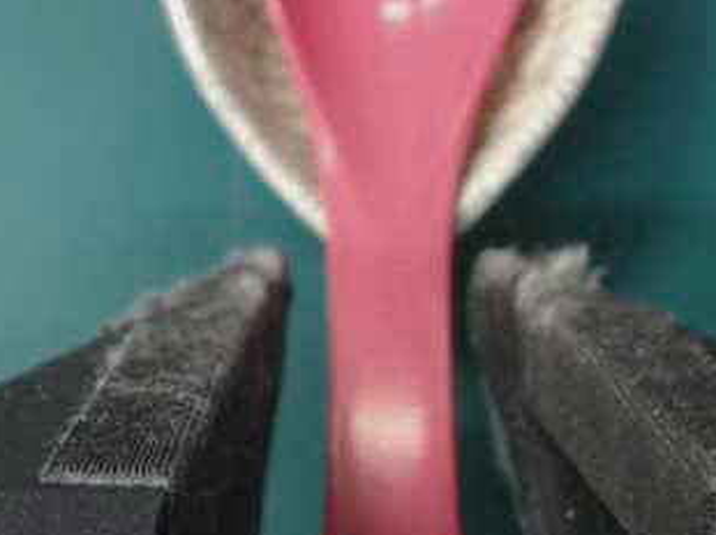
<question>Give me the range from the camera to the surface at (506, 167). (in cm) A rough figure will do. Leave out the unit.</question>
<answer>18</answer>
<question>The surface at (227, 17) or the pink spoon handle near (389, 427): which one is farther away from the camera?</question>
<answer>surface at (227, 17)</answer>
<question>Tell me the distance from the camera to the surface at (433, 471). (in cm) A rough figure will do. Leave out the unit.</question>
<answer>17</answer>
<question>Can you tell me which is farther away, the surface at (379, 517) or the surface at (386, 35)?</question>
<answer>surface at (386, 35)</answer>
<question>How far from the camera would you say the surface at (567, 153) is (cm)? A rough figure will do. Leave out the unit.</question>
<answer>21</answer>
